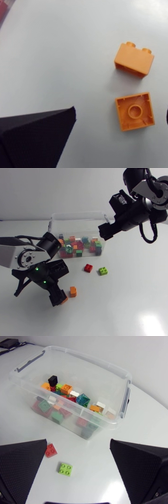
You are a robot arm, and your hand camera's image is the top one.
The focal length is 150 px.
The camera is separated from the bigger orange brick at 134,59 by 120 mm.
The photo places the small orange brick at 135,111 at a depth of 132 mm.
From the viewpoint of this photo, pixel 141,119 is 132 mm away.
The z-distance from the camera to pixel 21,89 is 185 mm.
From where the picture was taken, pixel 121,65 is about 124 mm away.
